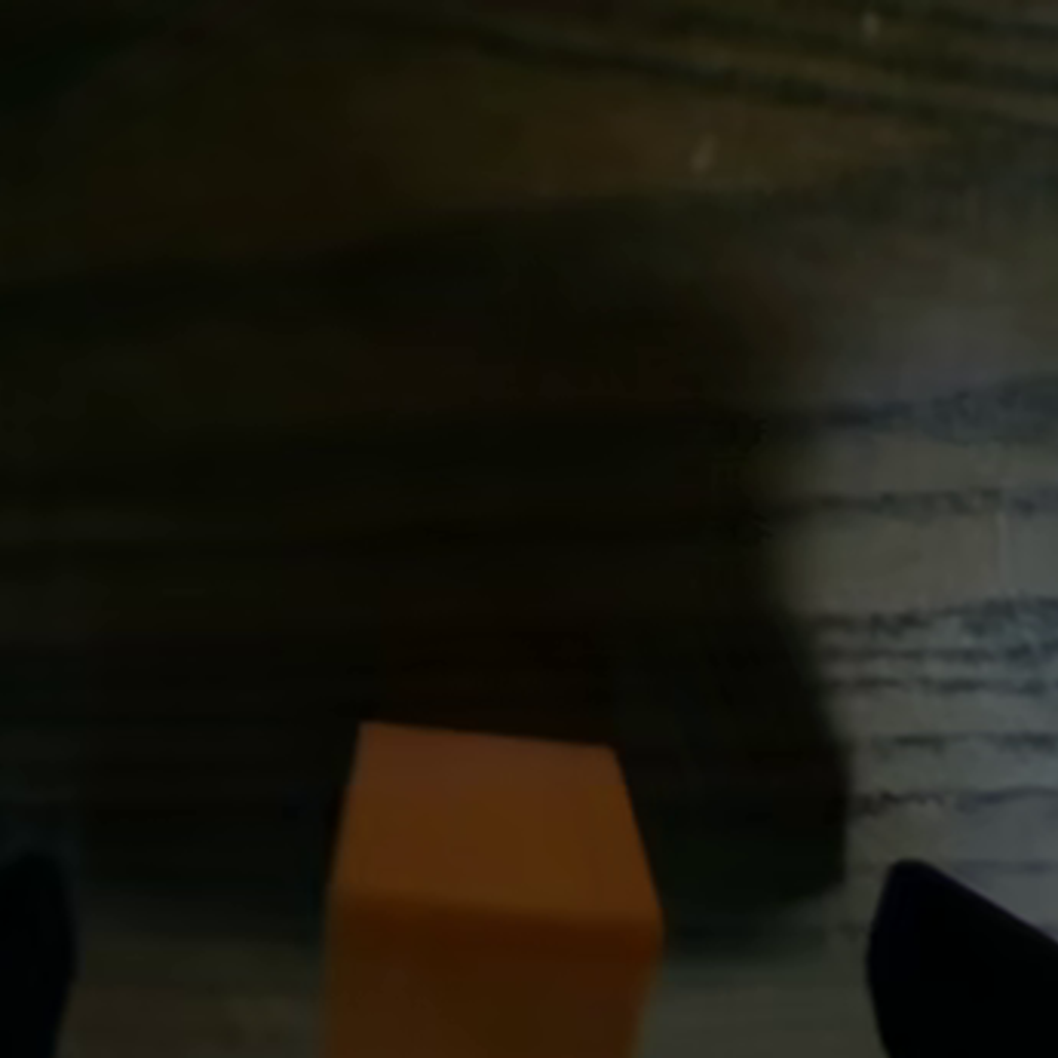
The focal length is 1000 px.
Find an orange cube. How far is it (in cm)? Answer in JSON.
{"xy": [495, 918], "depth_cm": 7.4}
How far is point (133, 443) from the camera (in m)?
0.09
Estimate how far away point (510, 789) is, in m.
0.09
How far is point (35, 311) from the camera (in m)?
0.09
